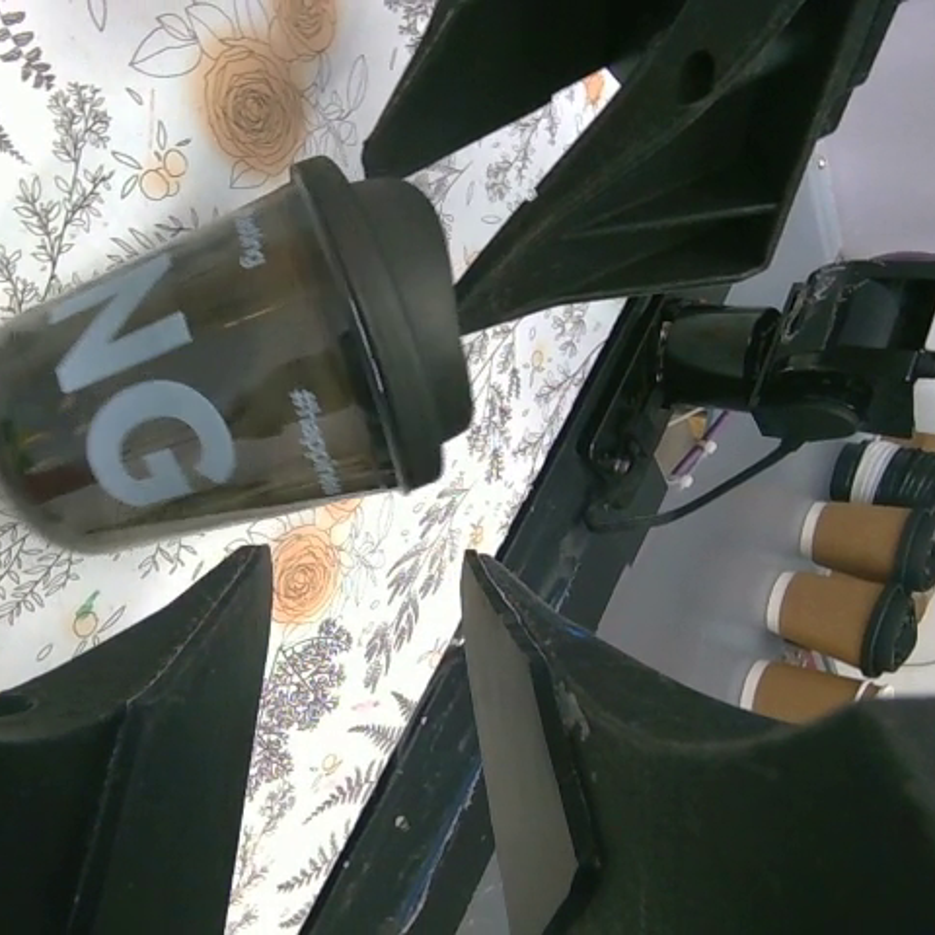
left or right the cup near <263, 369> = left
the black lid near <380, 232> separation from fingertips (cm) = 6.8
